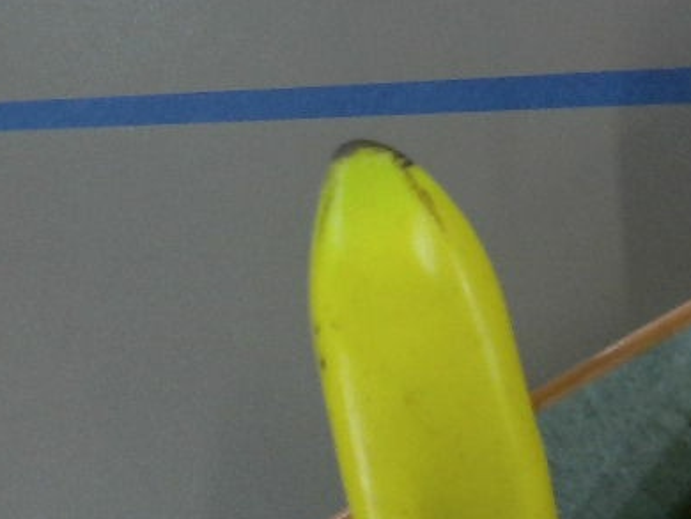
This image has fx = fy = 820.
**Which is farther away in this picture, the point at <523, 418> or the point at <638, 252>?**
point at <638, 252>

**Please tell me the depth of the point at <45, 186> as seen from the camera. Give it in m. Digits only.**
0.289

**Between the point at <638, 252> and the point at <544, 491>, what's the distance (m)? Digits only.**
0.107

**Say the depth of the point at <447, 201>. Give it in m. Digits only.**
0.138

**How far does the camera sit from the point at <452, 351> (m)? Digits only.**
0.135

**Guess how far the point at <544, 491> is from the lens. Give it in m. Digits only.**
0.138

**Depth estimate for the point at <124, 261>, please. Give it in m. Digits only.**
0.278

